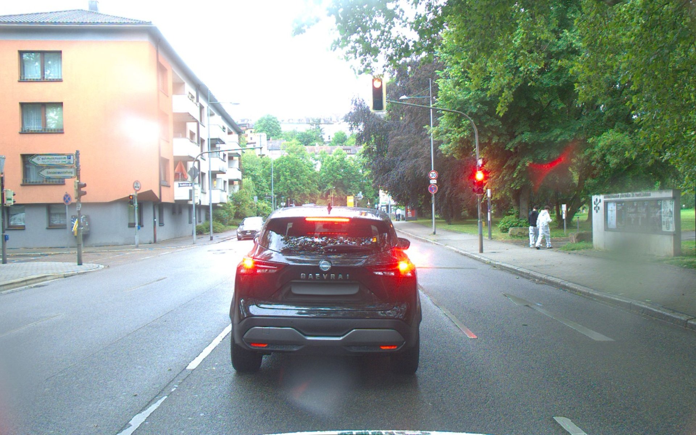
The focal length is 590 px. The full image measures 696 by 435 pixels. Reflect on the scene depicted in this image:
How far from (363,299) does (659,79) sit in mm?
12802

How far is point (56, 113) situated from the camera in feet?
109

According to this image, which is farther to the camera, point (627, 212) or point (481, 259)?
point (481, 259)

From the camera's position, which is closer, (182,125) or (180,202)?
(180,202)

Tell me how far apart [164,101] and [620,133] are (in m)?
26.3

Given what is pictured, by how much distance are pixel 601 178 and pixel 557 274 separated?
747 inches

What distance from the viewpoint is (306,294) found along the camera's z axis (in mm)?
5115

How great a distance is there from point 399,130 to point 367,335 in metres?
51.4

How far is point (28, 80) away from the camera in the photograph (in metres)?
33.5

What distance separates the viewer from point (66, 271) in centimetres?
1801

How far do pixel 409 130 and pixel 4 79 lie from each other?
3554 centimetres

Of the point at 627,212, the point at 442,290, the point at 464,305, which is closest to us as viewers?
the point at 464,305

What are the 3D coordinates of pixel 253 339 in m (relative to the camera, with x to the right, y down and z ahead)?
(-0.87, 1.04, 5.09)

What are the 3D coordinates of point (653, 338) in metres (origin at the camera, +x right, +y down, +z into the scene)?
(3.86, 1.53, 7.54)

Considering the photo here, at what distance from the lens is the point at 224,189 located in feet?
201

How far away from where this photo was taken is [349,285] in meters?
5.13

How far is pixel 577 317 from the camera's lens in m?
9.08

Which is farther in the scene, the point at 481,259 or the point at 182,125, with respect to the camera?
the point at 182,125

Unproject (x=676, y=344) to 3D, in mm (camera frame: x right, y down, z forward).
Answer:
(3957, 1522, 7169)

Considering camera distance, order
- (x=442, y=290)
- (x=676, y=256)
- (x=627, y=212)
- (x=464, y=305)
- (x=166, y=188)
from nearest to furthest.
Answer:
(x=464, y=305) → (x=442, y=290) → (x=676, y=256) → (x=627, y=212) → (x=166, y=188)

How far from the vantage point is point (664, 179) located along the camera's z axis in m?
37.2

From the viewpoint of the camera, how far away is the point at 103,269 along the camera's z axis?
19635mm

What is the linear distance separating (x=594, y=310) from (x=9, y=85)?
3378 centimetres
